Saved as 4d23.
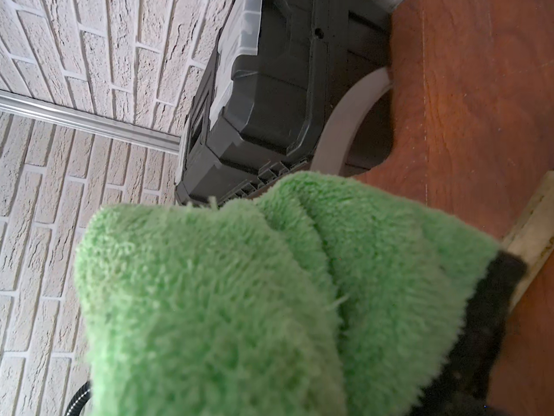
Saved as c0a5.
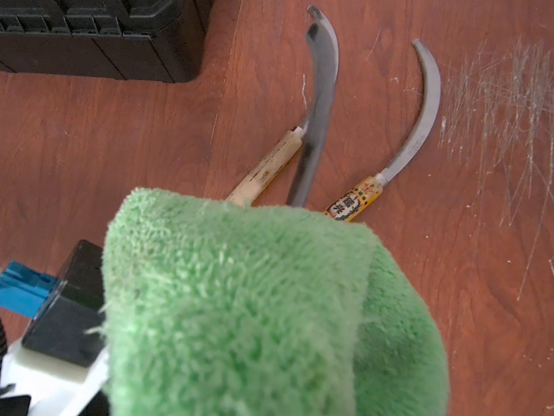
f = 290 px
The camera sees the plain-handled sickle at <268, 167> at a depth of 32 cm.
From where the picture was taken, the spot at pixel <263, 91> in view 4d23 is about 27 cm away.
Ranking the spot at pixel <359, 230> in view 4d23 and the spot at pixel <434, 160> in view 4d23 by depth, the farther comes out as the spot at pixel <434, 160> in view 4d23.
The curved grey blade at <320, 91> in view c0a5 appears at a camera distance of 35 cm.
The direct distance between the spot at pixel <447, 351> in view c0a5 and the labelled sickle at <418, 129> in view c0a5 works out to 20 cm.
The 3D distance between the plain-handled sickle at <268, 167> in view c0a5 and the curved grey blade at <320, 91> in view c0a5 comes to 11 cm.
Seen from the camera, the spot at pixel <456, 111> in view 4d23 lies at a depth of 28 cm.
